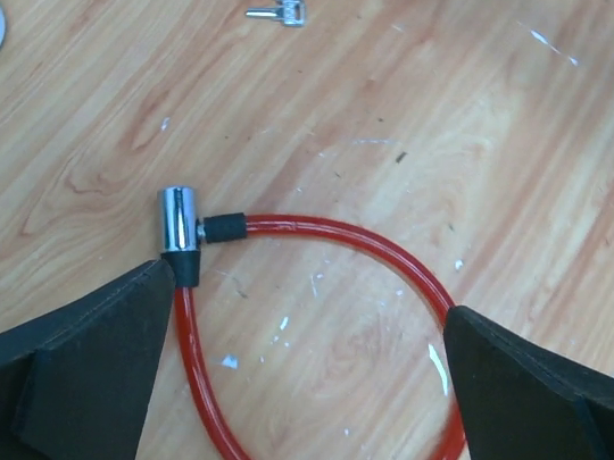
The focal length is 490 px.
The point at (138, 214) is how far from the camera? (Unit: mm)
310 millimetres.
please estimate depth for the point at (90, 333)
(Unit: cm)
10.2 centimetres.
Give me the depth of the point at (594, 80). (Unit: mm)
379 millimetres.
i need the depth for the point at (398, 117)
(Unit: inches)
13.8 inches.
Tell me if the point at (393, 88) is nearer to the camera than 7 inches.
No.
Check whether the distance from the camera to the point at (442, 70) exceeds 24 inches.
No.
